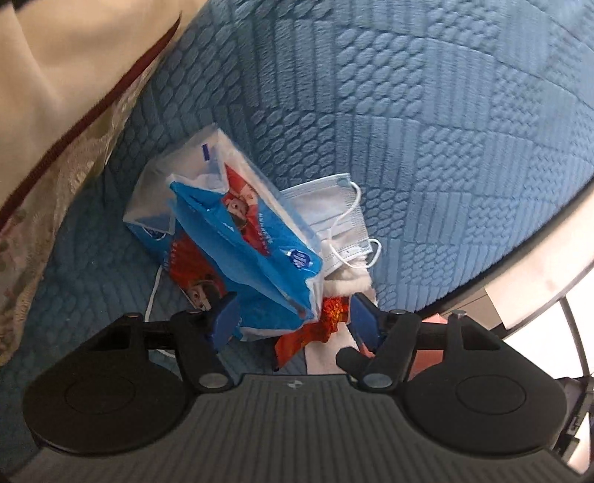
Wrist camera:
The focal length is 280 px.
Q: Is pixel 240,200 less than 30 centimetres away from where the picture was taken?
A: Yep
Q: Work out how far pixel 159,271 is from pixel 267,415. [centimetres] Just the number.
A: 17.5
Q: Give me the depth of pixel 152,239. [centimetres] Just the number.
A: 17.6
